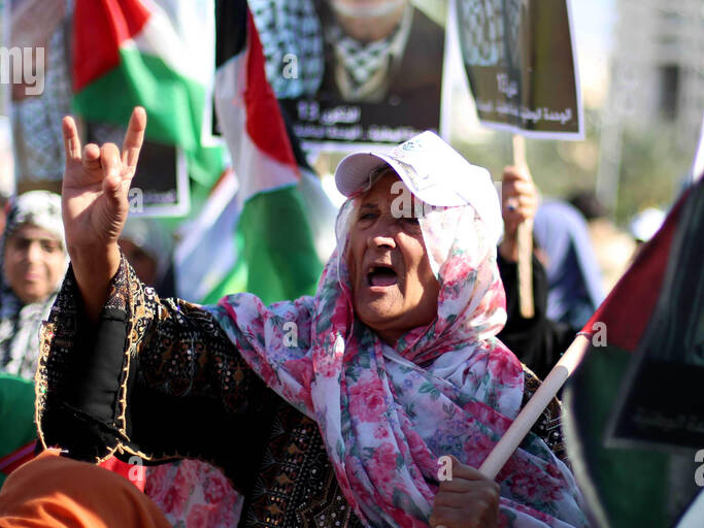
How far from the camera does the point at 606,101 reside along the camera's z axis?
57.4 m

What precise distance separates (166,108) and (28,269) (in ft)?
3.16

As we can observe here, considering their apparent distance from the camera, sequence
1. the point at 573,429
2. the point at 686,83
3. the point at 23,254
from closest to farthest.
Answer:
the point at 573,429 < the point at 23,254 < the point at 686,83

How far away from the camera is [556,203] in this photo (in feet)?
20.4

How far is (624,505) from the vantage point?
7.13 feet

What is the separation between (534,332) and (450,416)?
181 cm

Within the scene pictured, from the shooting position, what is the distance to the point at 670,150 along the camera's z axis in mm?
58441

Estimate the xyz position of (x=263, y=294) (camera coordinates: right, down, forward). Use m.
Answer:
(-0.27, 0.09, 3.80)

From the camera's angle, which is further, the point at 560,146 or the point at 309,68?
the point at 560,146

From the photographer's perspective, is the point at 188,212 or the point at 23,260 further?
the point at 188,212

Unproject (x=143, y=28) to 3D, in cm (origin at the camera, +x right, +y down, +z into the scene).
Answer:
(-76, -86, 459)

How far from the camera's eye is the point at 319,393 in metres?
2.30

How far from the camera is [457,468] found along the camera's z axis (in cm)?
218

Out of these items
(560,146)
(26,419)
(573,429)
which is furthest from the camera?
(560,146)

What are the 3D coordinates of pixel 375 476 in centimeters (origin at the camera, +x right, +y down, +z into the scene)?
(4, 38, 223)

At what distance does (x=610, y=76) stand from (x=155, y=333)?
59704 mm

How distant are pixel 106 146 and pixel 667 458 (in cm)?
112

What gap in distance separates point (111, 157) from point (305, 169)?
1.66 m

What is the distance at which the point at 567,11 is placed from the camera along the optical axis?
3.38 meters

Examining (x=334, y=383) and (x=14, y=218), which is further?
(x=14, y=218)

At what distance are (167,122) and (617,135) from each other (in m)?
42.8

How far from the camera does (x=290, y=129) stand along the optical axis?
3.87 m

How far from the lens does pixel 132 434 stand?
231 centimetres
